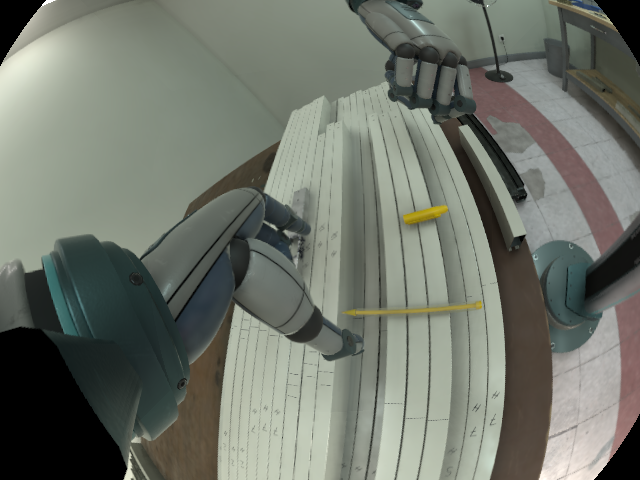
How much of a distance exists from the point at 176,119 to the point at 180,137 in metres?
0.169

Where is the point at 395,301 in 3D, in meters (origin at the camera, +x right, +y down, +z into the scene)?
(0.073, 0.059, 0.197)

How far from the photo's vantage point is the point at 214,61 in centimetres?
161.0

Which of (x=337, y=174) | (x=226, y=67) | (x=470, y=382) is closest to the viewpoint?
(x=470, y=382)

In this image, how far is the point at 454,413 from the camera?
0.454ft

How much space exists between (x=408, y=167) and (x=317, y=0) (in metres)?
2.322

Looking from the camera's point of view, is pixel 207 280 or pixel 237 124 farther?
pixel 237 124

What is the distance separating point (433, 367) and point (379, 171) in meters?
0.247

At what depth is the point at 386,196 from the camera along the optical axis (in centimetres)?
26.1

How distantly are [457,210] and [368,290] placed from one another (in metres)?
0.153

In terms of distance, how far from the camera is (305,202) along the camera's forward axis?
0.328 metres

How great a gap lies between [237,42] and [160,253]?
2.665 metres

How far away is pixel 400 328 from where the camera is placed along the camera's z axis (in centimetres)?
18.2

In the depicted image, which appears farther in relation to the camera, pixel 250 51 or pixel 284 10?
pixel 250 51

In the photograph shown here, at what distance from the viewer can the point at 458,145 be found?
320mm

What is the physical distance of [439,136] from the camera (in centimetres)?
30.4

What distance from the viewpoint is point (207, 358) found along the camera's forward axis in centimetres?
42.0

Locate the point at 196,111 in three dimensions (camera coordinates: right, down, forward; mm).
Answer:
(-1019, -1061, 1395)

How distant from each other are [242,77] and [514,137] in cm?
267.5

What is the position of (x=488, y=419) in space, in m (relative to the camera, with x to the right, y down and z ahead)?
(0.162, 0.173, 0.114)

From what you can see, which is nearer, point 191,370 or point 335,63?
point 191,370

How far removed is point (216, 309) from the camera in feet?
0.202

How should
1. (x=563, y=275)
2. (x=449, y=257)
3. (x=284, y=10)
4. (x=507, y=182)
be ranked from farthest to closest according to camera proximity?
(x=284, y=10) → (x=507, y=182) → (x=563, y=275) → (x=449, y=257)
